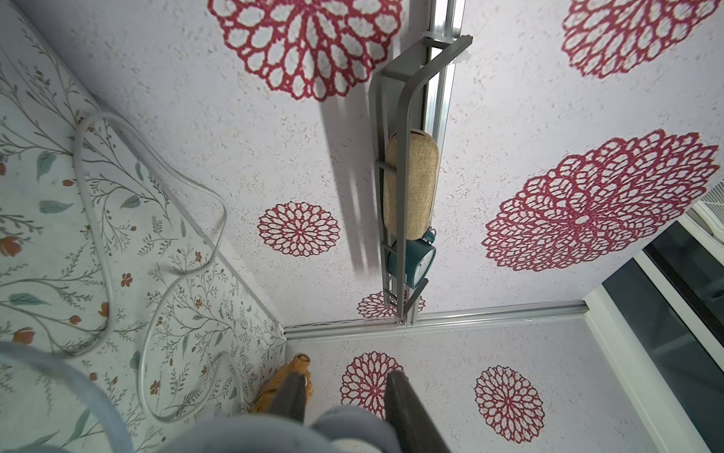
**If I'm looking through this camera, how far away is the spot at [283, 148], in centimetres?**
41.9

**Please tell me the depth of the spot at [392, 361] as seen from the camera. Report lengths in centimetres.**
85.4

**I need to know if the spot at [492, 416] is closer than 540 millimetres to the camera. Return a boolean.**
False

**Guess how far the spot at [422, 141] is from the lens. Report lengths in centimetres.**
28.3

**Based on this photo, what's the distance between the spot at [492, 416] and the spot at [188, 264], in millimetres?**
821

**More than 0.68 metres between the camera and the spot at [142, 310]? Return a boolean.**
False

